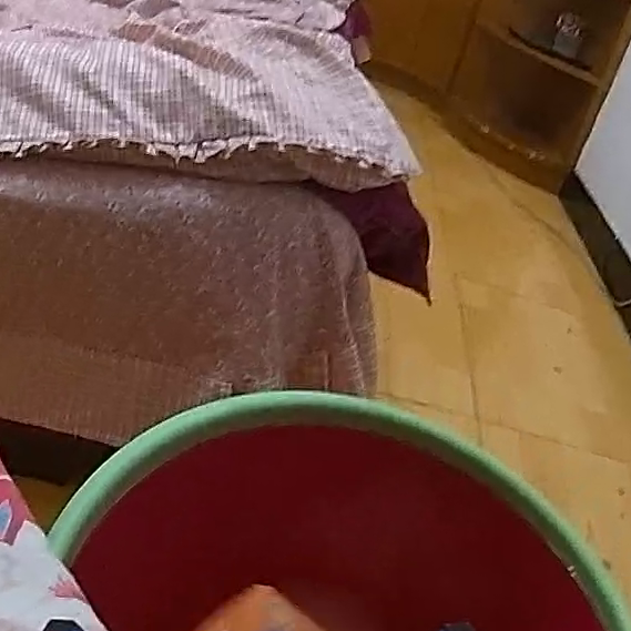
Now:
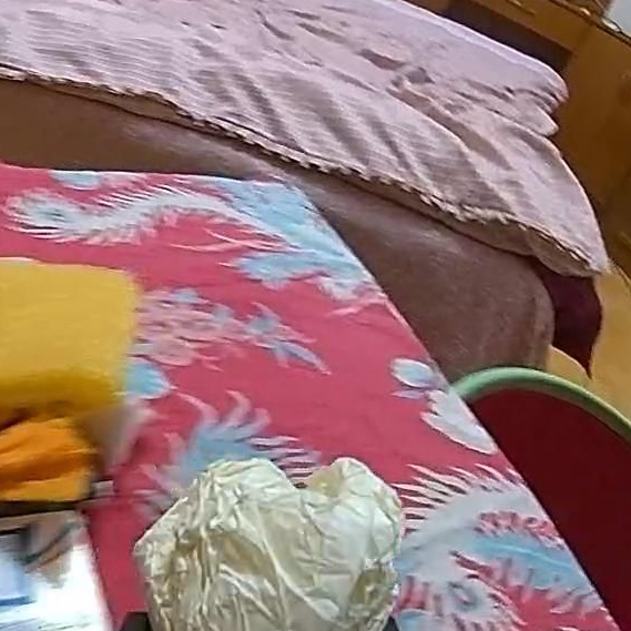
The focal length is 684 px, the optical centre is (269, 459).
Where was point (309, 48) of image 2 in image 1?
[28, 12]
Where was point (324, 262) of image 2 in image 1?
out of view
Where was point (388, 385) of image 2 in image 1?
out of view
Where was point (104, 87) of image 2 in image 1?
out of view
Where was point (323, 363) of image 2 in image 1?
out of view
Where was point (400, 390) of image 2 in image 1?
out of view
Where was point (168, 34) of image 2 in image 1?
out of view
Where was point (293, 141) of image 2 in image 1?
out of view
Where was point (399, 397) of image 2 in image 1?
out of view
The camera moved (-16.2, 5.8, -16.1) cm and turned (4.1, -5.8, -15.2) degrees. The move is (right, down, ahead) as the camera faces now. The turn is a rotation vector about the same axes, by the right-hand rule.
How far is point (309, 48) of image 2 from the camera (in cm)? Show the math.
Same point in image 1: (28, 12)
Lens distortion: too large to triangulate
Depth ~ 103.4 cm
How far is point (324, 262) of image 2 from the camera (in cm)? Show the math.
Same point in image 1: out of view, so can't triangulate
Depth ~ 41.9 cm
